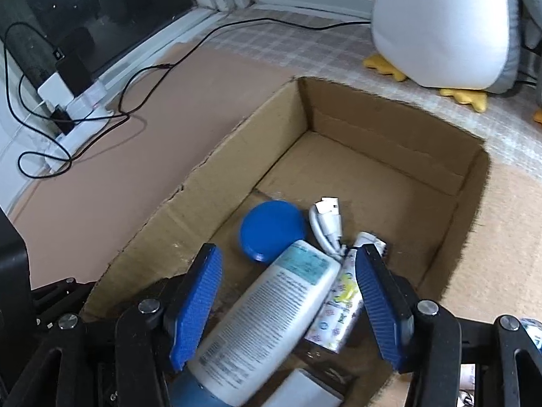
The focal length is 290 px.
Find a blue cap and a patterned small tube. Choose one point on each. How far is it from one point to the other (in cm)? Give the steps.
Blue cap: pixel (274, 224), depth ≈ 21.1 cm
Patterned small tube: pixel (329, 331), depth ≈ 15.3 cm
Gap in the image plane ≈ 6.5 cm
Depth gap = 21.1 - 15.3 = 5.8 cm
Total distance = sqrt(gap in the image plane^2 + depth gap^2) = sqrt(6.5^2 + 5.8^2) = 8.7 cm
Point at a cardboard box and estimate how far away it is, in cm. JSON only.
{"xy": [405, 175], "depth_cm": 22.8}
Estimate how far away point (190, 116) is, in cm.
34.0
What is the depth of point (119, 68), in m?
0.440
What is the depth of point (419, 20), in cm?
23.2
